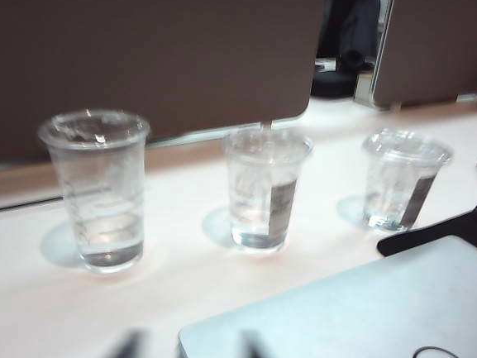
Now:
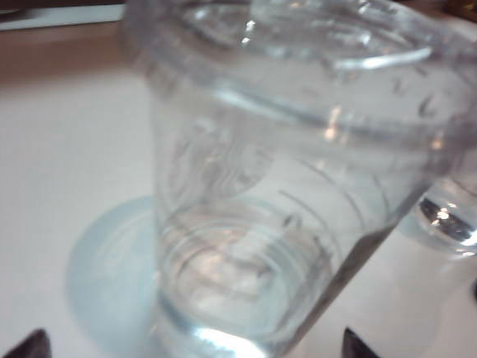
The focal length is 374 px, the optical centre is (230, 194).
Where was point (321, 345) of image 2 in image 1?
[293, 249]
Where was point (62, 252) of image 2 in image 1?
[199, 217]
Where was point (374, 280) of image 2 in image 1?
[328, 235]
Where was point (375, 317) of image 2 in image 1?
[322, 245]
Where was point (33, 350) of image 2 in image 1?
on the gripper
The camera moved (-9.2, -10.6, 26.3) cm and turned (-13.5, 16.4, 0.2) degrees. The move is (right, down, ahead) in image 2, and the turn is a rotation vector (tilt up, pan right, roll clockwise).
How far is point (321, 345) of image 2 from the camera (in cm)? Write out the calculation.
Same point in image 1: (293, 249)
Lens distortion: small
Corrected for the turn = (293, 249) rotated by (13.5, -16.4, -0.2) degrees = (185, 160)
Parallax in y = 160 - 345 = -185 px
Pixels from centre = 160 - 194 = -34 px
Depth = (focal length * move down - pixels from centre * move ahead) / parallax = (374 * (-10.6) - (-34) * 26.3) / (-185) = (-3964.4 - (-894.2)) / (-185) = -3070.2 / (-185) = 16.6 cm
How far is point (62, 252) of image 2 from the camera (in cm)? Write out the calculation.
Same point in image 1: (199, 217)
Lens distortion: small
Corrected for the turn = (199, 217) rotated by (13.5, -16.4, -0.2) degrees = (84, 126)
Parallax in y = 126 - 252 = -126 px
Pixels from centre = 126 - 194 = -68 px
Depth = (focal length * move down - pixels from centre * move ahead) / parallax = (374 * (-10.6) - (-68) * 26.3) / (-126) = (-3964.4 - (-1788.4)) / (-126) = -2176 / (-126) = 17.3 cm
